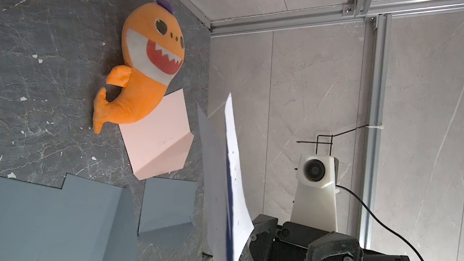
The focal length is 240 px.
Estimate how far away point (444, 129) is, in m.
0.589
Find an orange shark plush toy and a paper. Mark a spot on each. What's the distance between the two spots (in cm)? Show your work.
Orange shark plush toy: at (153, 43), depth ≈ 38.6 cm
Paper: at (167, 213), depth ≈ 58.6 cm
Difference across the image ≈ 30.3 cm
Depth difference = 58.6 - 38.6 = 20.0 cm
Total distance = sqrt(difference across the image^2 + depth difference^2) = sqrt(30.3^2 + 20.0^2) = 36.3 cm
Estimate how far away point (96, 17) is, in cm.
37.2
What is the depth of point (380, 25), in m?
0.607
